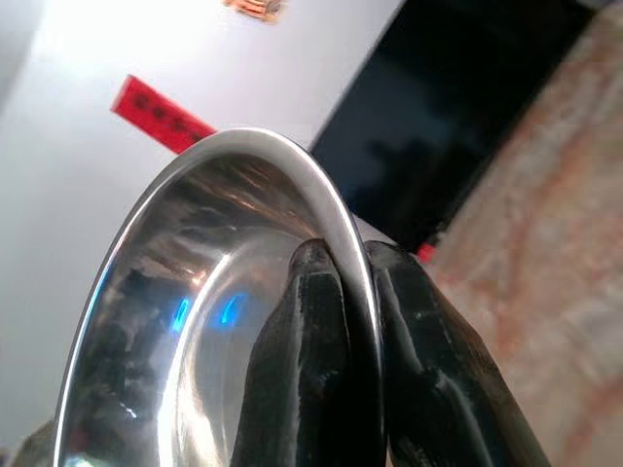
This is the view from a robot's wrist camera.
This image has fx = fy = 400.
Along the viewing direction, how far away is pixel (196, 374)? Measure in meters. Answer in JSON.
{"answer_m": 0.174}

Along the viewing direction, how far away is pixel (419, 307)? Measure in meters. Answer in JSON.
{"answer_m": 0.065}

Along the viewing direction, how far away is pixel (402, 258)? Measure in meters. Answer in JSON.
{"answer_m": 0.078}

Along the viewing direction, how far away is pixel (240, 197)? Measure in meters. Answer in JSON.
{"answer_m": 0.148}

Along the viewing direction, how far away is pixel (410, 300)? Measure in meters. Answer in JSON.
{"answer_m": 0.067}

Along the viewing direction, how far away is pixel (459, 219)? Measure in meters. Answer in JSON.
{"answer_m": 0.867}

